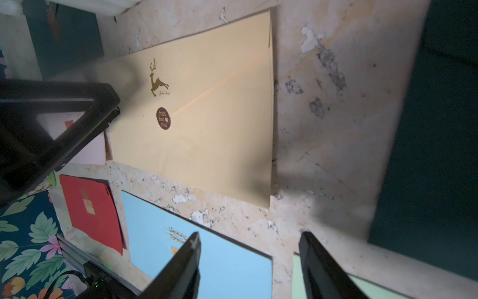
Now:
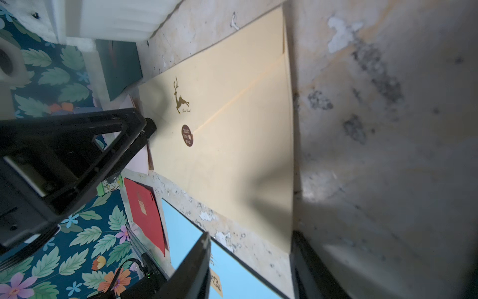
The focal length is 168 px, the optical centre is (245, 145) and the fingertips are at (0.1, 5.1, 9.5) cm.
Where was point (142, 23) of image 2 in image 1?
out of view
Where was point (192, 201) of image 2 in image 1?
[164, 186]
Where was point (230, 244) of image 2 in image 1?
[207, 220]
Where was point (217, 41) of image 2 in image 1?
[205, 30]
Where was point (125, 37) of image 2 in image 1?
[84, 6]
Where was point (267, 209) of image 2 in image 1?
[249, 179]
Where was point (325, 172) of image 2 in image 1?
[296, 141]
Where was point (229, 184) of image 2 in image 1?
[211, 162]
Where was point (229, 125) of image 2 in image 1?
[215, 107]
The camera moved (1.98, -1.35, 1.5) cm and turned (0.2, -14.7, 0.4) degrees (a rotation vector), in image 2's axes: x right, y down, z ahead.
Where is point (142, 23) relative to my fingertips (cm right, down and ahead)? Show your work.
Match in image 1: out of view, so can't triangulate
Depth by eye ≈ 13.0 cm
Right of the camera ≈ -8.0 cm
Down from the camera ≈ -8.9 cm
Offset = (right, down, depth) - fingertips = (-8.0, -8.9, 13.0) - (0.1, 5.1, 9.5) = (-8.1, -14.0, 3.5) cm
Between the fingers? no
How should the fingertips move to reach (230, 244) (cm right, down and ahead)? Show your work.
Match in image 1: (207, 220)
Lens distortion: small
With the camera's turn undone = (207, 220) rotated by (-0.2, 14.7, -0.4) degrees = (251, 219)
Disparity in y = 219 - 244 = -25 px
Pixels from centre = 219 - 145 = 74 px
Depth = (focal length · move down - pixels from centre · move ahead) / disparity = (168 · (-1.35) - 74 · 1.5) / (-25) = (-226.8 - 111) / (-25) = -337.8 / (-25) = 13.5 cm
Right of the camera ≈ -1.2 cm
Down from the camera ≈ 7.4 cm
Offset = (right, down, depth) - fingertips = (-1.2, 7.4, 13.5) - (0.1, 5.1, 9.5) = (-1.3, 2.3, 4.0) cm
Between the fingers? no
